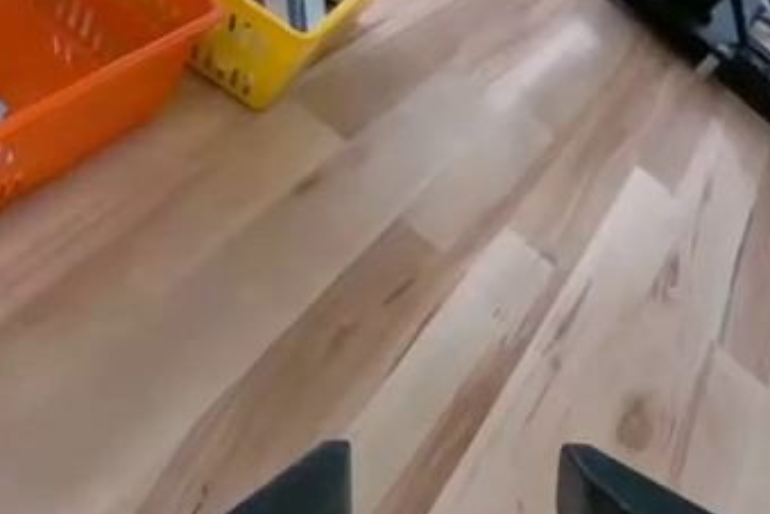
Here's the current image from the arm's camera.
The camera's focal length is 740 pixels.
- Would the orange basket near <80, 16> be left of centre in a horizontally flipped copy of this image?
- No
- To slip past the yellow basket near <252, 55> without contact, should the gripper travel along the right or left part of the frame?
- Right
